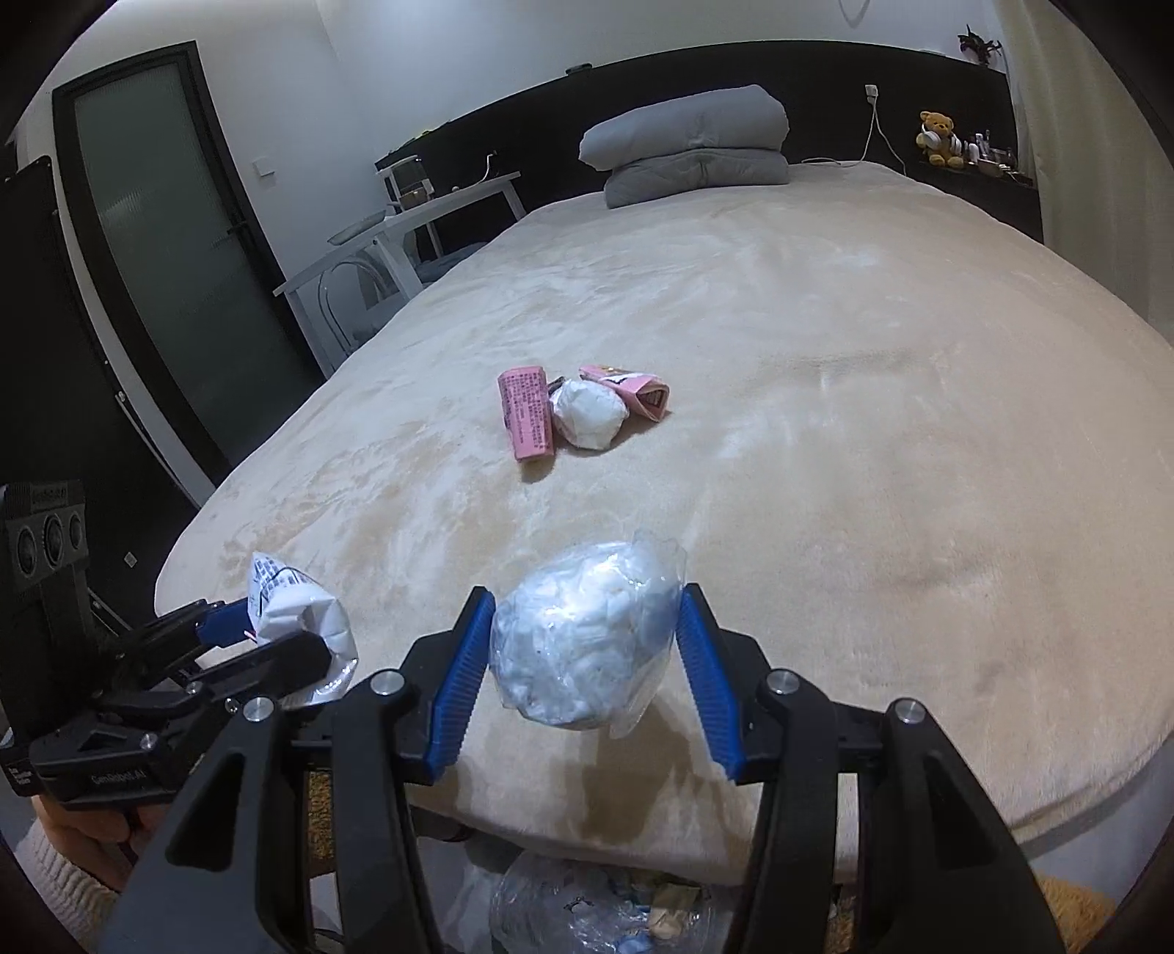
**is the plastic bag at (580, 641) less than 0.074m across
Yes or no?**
Yes

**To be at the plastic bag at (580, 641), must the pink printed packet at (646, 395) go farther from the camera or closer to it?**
closer

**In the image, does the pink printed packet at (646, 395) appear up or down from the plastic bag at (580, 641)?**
up

